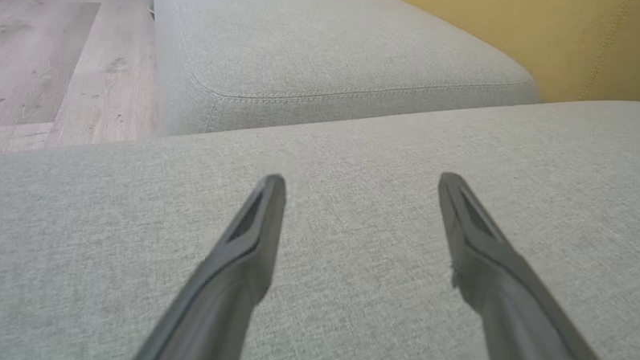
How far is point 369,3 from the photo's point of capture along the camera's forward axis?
0.76 m

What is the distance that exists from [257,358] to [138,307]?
2.04 inches

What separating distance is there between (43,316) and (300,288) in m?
0.09

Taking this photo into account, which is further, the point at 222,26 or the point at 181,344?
the point at 222,26

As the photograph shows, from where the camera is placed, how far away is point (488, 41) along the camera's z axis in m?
0.74

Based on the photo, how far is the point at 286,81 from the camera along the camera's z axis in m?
0.47

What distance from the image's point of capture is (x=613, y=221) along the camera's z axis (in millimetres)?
218

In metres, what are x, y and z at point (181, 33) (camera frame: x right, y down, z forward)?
(-0.207, -0.220, 0.596)

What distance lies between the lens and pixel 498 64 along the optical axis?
1.973 feet

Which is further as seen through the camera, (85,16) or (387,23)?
(85,16)

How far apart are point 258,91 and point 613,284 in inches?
14.99

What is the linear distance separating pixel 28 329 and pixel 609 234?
274mm

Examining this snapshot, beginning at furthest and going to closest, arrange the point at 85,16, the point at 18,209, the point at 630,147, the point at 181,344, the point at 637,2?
the point at 85,16 → the point at 637,2 → the point at 630,147 → the point at 18,209 → the point at 181,344

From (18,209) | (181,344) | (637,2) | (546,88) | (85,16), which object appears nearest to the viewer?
(181,344)

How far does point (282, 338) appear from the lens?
5.88 inches

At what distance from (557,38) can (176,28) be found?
2.039ft

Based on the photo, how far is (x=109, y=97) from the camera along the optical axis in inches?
43.60

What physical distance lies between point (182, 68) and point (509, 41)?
575 mm

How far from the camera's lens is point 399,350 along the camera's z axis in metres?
0.15

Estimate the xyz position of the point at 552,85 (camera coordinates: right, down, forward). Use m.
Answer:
(0.400, -0.162, 0.629)

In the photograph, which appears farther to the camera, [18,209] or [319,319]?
[18,209]

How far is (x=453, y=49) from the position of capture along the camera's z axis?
596mm

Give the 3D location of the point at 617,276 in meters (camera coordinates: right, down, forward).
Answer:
(0.147, 0.048, 0.181)
